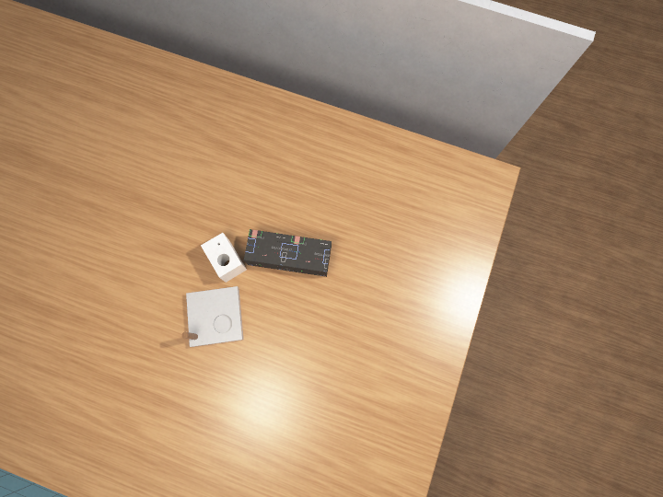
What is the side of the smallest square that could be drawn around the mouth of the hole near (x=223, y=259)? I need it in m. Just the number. 0.02
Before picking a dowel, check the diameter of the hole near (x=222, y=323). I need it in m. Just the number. 0.04
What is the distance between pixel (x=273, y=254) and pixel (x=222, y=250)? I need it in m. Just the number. 0.09
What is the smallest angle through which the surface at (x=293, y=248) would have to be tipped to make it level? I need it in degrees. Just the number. 0
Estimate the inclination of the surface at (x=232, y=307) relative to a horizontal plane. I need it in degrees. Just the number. 0
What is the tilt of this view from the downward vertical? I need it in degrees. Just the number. 14
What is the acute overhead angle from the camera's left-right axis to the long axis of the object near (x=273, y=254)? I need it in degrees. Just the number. 9
